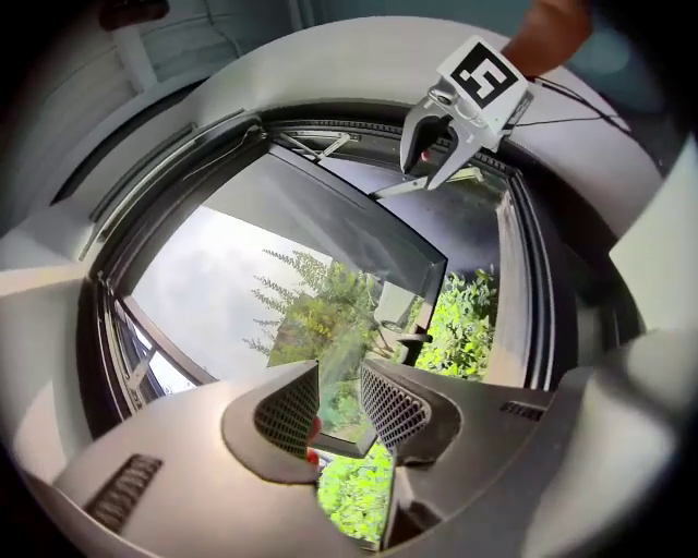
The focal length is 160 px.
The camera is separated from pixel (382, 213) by 51.4 cm.
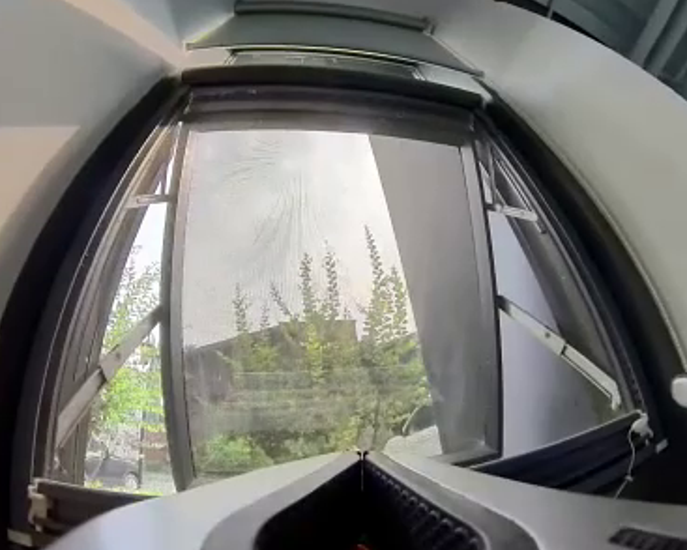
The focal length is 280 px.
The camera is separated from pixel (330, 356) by 54.1 cm.
